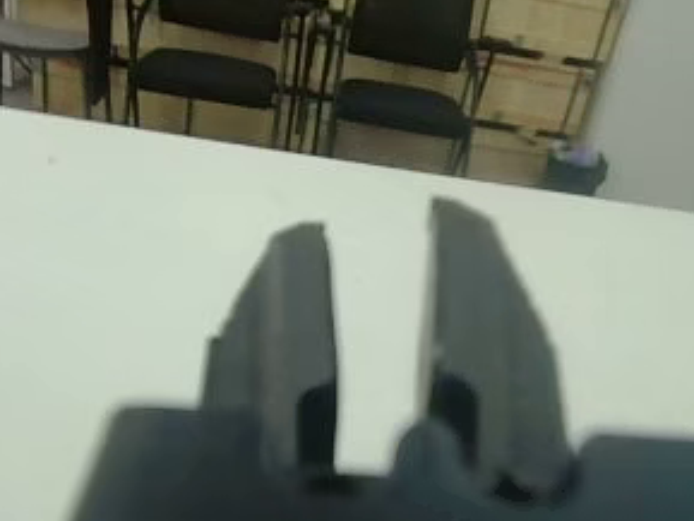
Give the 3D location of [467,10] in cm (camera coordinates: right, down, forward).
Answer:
(38.7, -80.2, 229.8)

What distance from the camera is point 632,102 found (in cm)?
225.5

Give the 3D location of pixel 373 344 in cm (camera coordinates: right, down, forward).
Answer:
(1.3, 4.2, 35.4)

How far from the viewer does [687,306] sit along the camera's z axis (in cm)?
44.3

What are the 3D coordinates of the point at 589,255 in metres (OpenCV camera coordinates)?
(0.172, -0.003, 0.496)

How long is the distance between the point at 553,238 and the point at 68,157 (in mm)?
358

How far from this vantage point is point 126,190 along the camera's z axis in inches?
19.00

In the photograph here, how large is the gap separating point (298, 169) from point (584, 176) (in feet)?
6.35

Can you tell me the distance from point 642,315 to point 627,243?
0.12 meters

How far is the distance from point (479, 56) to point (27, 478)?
7.719 ft

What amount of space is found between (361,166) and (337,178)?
0.04 m

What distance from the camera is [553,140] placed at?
246.4cm

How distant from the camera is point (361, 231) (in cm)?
47.9

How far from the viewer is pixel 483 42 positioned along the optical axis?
2.39 meters

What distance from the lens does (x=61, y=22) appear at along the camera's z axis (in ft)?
8.34

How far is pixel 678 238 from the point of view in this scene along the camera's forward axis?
1.796ft

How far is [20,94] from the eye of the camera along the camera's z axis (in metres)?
2.56
